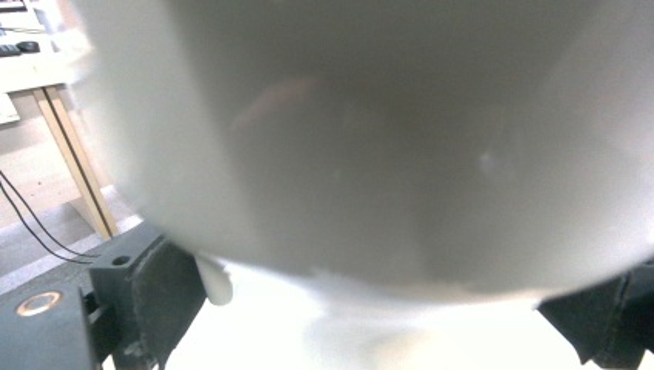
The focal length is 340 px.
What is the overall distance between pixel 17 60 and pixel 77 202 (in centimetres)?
59.8

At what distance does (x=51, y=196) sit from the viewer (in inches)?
49.11

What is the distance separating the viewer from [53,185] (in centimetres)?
123.6

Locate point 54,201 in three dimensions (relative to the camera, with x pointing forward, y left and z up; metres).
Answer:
(1.263, 1.033, -0.064)

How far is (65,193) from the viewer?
1.278 meters

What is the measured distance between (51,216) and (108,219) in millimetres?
236

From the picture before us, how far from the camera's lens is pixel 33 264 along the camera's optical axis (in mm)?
1285

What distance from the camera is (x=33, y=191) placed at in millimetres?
1197

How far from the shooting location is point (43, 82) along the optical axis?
1088 millimetres

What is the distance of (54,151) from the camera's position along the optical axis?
1.197 metres

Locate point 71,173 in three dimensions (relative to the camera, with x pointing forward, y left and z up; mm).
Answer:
(1257, 963, 41)

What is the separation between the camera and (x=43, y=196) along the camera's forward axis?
48.33 inches

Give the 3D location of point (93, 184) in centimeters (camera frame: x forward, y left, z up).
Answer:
(133.5, 93.5, 0.0)

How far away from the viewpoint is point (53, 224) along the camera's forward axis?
4.607 feet
